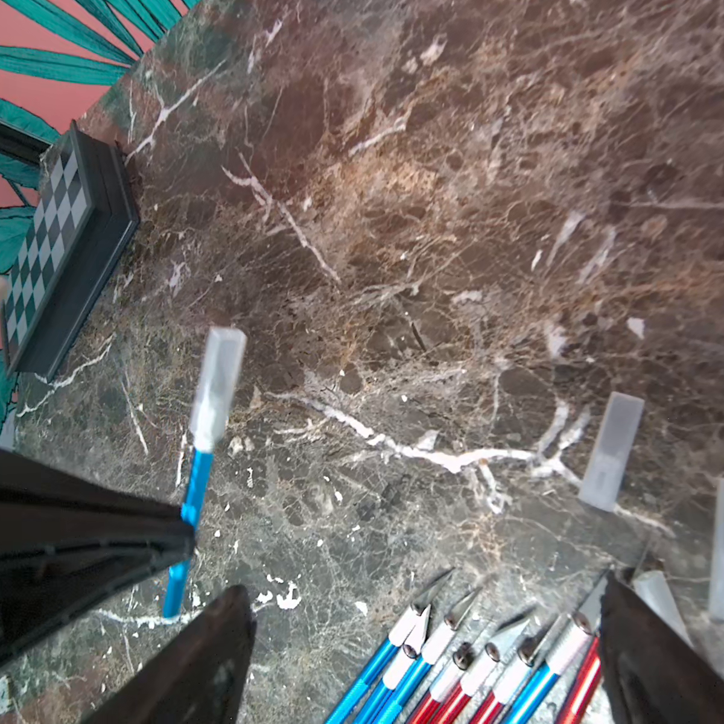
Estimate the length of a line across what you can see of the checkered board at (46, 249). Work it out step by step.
True size ≈ 23.1 cm
Edges: (10, 354), (80, 154)
Size in the image = √((80 - 10)² + (354 - 154)²) = 212 px
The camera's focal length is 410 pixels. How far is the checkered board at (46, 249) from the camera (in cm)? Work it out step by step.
Distance = focal length · true size / size in the image = 410 · 23.1 / 212 = 44.7 cm
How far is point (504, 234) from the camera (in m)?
0.189
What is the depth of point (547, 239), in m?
0.178
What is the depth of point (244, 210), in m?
0.302
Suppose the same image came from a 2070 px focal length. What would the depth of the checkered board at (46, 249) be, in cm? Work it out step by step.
Distance = focal length · true size / size in the image = 2070 · 23.1 / 212 = 225.6 cm
